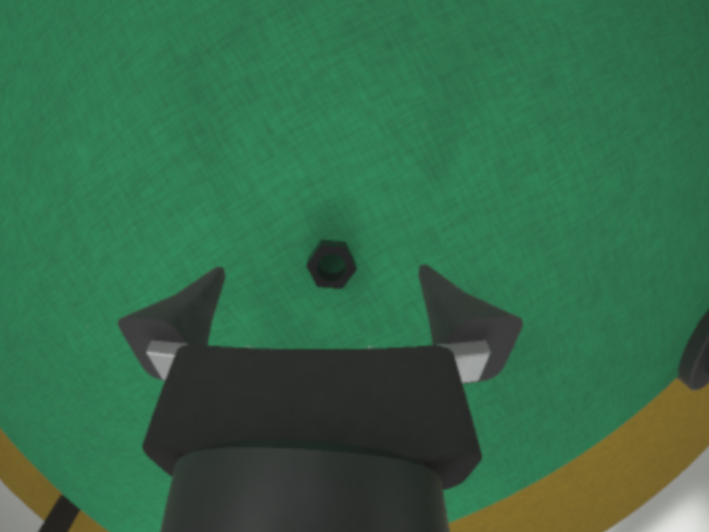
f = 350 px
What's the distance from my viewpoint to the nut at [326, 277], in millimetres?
approx. 156 mm
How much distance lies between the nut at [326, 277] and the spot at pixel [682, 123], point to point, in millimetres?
approx. 249 mm
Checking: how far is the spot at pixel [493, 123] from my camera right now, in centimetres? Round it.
approx. 14 cm
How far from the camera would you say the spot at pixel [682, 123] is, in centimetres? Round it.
approx. 14 cm
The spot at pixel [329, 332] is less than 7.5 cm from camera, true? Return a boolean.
false
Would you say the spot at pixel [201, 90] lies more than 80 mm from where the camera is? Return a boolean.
true
